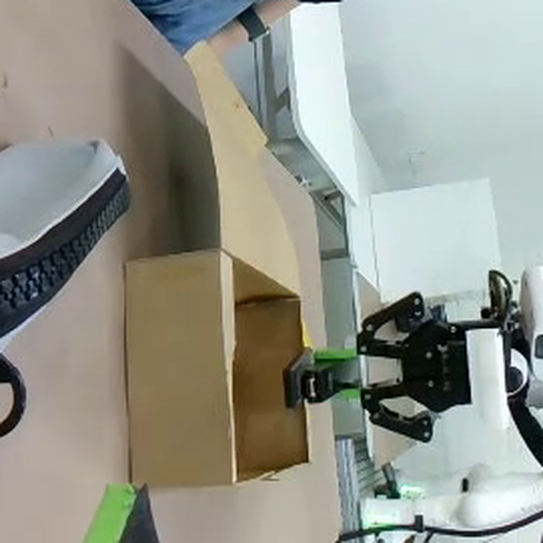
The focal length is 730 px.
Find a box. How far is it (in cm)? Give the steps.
Location: (213, 327)
Edges: (209, 252), (221, 484)
Apparent span = √((221 − 209)² + (484 − 252)²) = 232 px
Actual span ≈ 17.7 cm
Depth = focal length × actual span / apparent span = 730 × 17.7 / 232 = 55.7 cm
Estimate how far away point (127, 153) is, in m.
0.604
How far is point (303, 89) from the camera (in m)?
1.323
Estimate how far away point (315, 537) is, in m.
1.005
